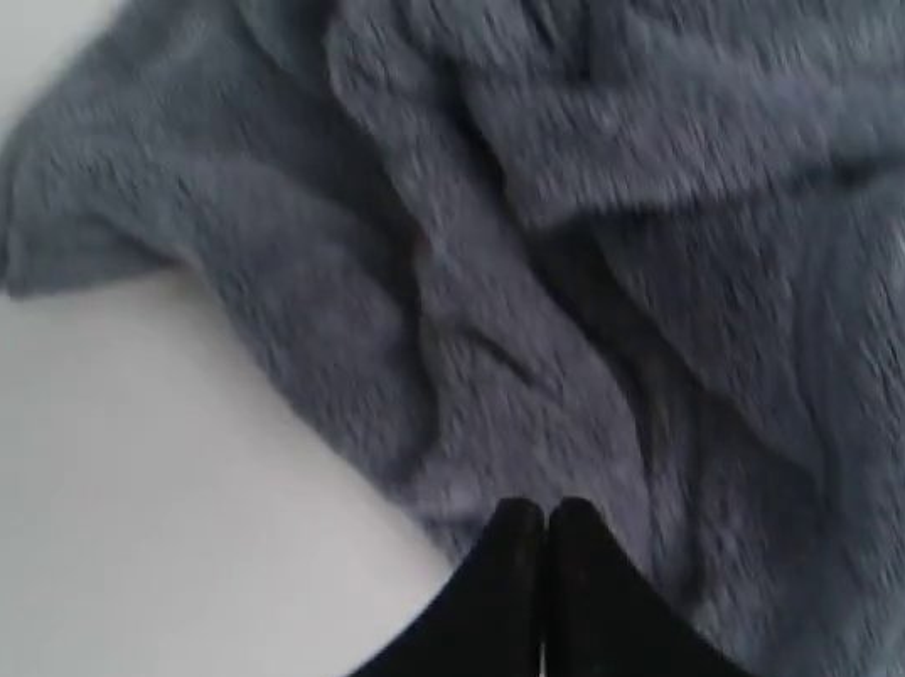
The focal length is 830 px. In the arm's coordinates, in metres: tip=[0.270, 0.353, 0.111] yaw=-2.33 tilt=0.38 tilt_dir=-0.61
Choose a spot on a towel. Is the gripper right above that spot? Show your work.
Towel: pixel (673, 255)
Spot straight below the gripper: (557, 497)
Offset right in the image ≈ 0.023 m
Offset up in the image ≈ 0.060 m
Image right, in the arm's axes = (cos(yaw), sin(yaw)) = (cos(-2.33), sin(-2.33)) = (-0.688, -0.725)
Image up, in the arm's axes = (-sin(yaw), cos(yaw)) = (0.725, -0.688)
Move = offset right · image right + offset up · image up = 0.023 · (-0.688, -0.725) + 0.060 · (0.725, -0.688) = (0.028, -0.058) m
Target = tip + move = (0.270, 0.353) + (0.028, -0.058) = (0.298, 0.295) m
Distance to move = √(0.028² + (-0.058)²) = 0.064 m
Lined up (within 0.02 m)? 0.064 ≥ 0.02, so no
